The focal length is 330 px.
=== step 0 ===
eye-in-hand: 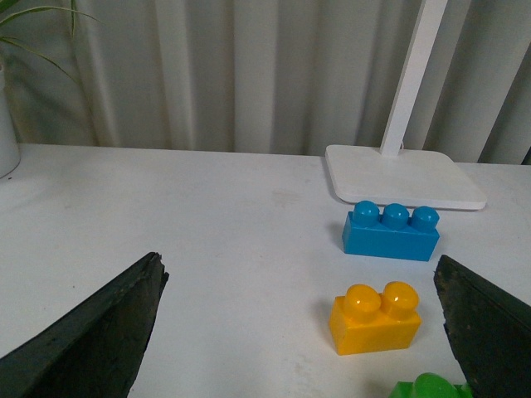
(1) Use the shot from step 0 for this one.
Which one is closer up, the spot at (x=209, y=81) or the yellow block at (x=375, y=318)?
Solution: The yellow block at (x=375, y=318), by the look of it.
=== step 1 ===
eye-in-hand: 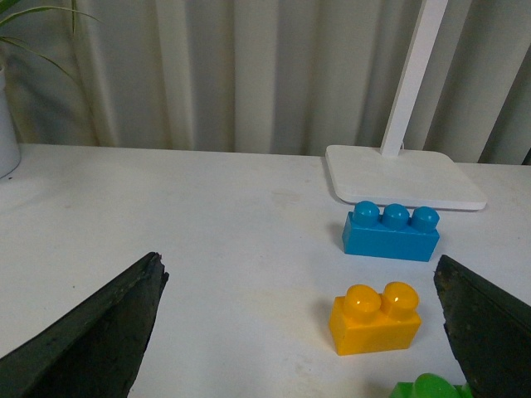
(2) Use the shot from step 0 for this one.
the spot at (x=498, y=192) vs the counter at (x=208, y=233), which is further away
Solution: That's the spot at (x=498, y=192).
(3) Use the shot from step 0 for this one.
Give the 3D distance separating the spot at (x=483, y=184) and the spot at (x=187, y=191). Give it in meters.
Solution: I'd say 0.481 m.
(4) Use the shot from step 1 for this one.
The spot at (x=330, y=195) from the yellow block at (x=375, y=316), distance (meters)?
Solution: Around 0.254 m.
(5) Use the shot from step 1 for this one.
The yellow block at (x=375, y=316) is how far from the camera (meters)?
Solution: The camera is 0.252 m from the yellow block at (x=375, y=316).
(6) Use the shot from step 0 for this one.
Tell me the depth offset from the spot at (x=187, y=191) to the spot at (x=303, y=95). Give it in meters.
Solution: 0.138 m more distance.
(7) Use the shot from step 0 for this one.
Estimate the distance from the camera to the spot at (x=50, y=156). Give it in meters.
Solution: About 0.547 m.
